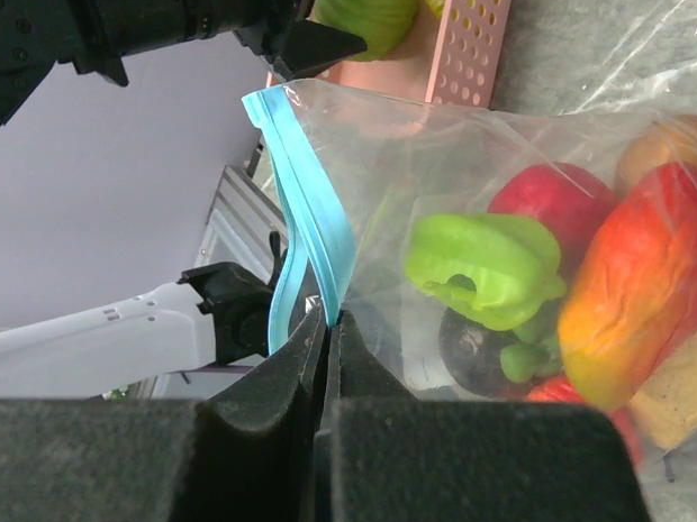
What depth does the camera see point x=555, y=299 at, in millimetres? Roughly 216 mm
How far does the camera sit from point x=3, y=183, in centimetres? Roughly 54.4 cm
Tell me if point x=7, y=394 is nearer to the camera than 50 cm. Yes
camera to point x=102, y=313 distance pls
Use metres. Roughly 0.364 m
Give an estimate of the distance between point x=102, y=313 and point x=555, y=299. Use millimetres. Roughly 314 mm
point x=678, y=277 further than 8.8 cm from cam Yes
